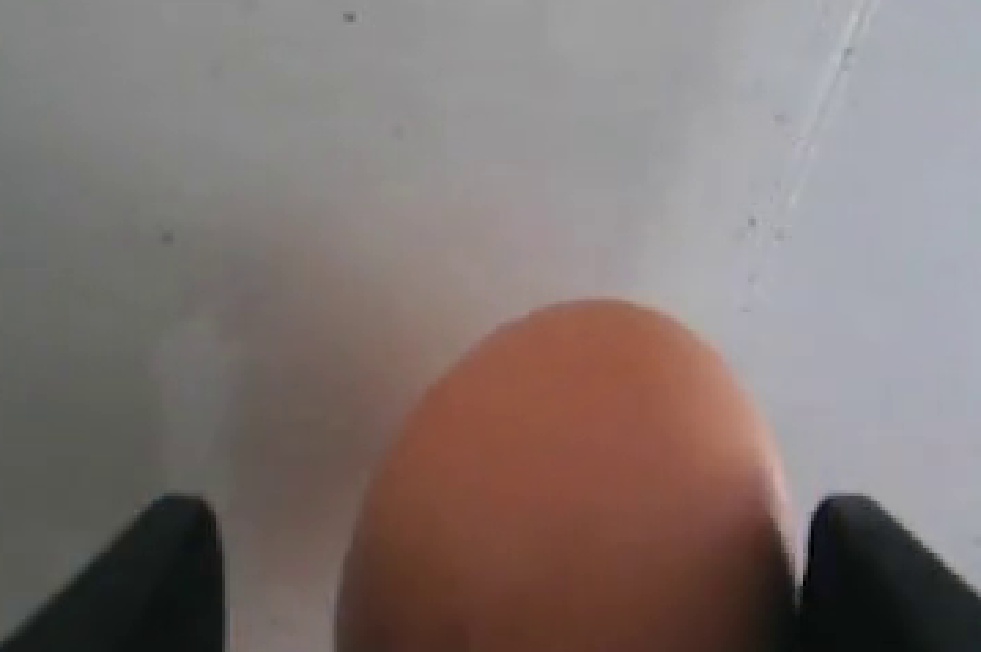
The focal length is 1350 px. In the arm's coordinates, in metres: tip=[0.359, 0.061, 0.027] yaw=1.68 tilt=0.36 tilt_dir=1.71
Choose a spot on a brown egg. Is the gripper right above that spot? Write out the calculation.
Brown egg: at (563, 634)
Spot straight below the gripper: (518, 591)
Gap right in the image ≈ -0.001 m
Gap up in the image ≈ 0.006 m (measured in the arm's xy plane; from this camera angle, the point appears below the landing spot)
Image right, in the arm's axes = (cos(yaw), sin(yaw)) = (cos(1.68), sin(1.68)) = (-0.109, 0.994)
Image up, in the arm's axes = (-sin(yaw), cos(yaw)) = (-0.994, -0.109)
Move = gap right × image right + gap up × image up = -0.001 × (-0.109, 0.994) + 0.006 × (-0.994, -0.109) = (-0.006, -0.002) m
Goal = tip + move = (0.359, 0.061) + (-0.006, -0.002) = (0.353, 0.059) m
Distance to move = √((-0.006)² + (-0.002)²) = 0.006 m
Lined up (within 0.02 m)? 0.006 < 0.02, so yes
